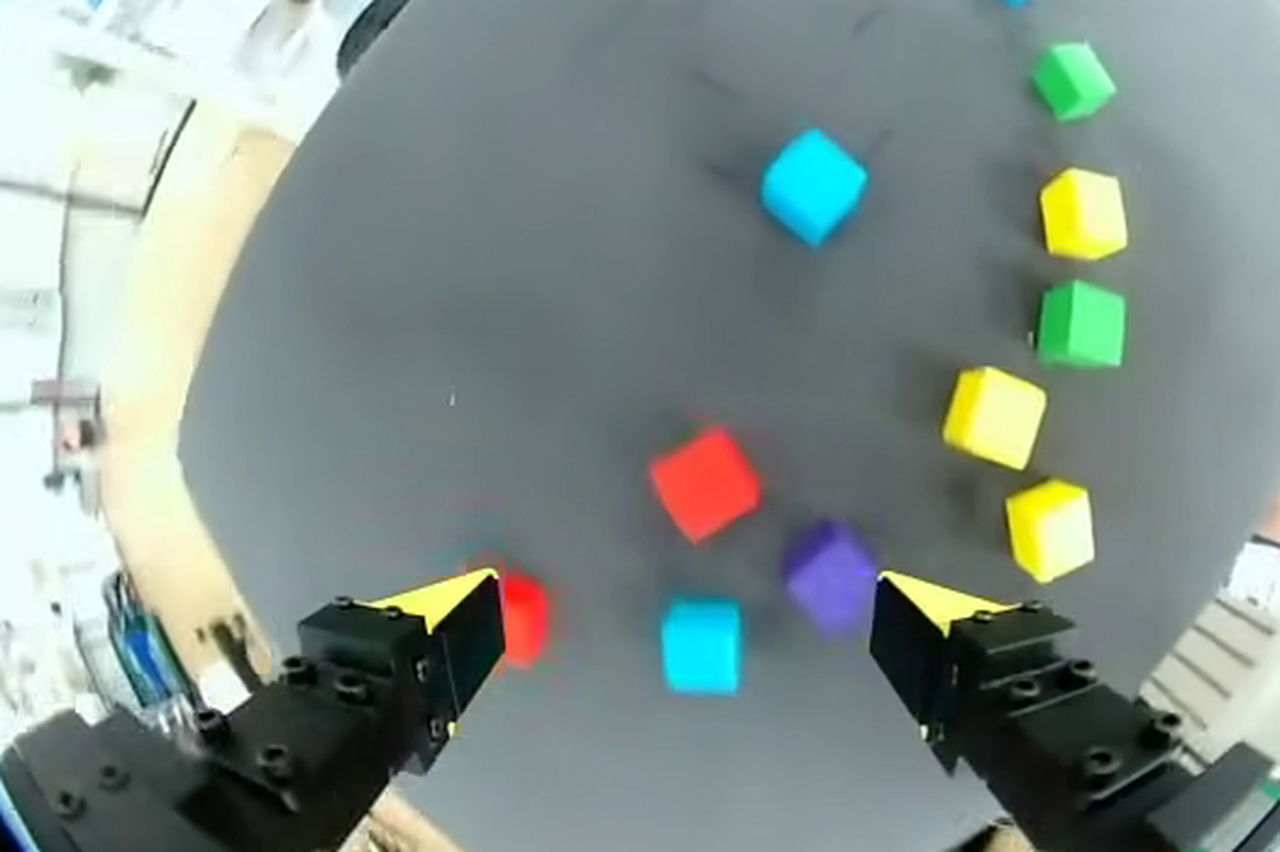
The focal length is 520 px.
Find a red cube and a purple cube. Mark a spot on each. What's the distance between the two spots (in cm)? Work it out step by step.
Red cube: pixel (707, 487), depth ~ 19.3 cm
Purple cube: pixel (829, 574), depth ~ 18.3 cm
Difference in the image plane ~ 5.8 cm
Depth difference = 19.3 - 18.3 = 1.0 cm
Total distance = sqrt(difference in the image plane**2 + depth difference**2) = sqrt(5.8**2 + 1.0**2) = 5.9 cm
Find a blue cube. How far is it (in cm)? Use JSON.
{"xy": [702, 643], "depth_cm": 17.8}
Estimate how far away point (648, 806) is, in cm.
23.2
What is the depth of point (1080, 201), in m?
0.159
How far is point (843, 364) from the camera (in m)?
0.211
